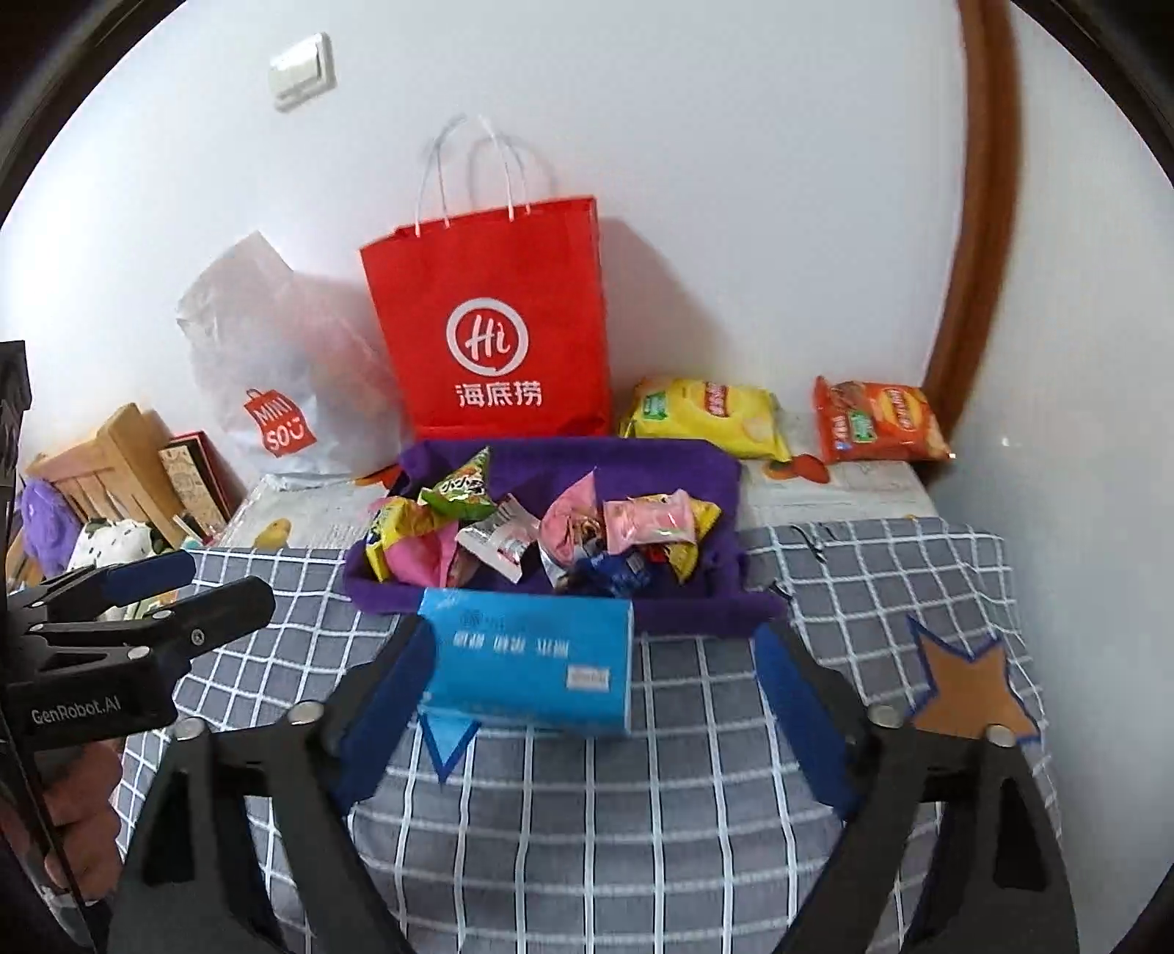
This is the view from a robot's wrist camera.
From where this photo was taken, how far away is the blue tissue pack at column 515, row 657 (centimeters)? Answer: about 27.1 centimeters
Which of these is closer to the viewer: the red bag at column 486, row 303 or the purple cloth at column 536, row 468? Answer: the red bag
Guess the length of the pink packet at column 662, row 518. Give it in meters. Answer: about 0.069 meters
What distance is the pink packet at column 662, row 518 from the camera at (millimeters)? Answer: about 349 millimeters
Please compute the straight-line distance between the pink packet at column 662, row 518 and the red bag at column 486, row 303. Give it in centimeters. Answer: about 25.3 centimeters
